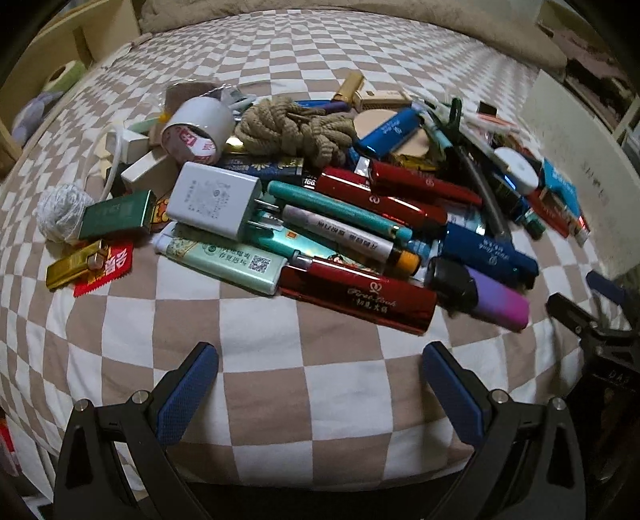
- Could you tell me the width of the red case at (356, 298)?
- about 2.3 centimetres
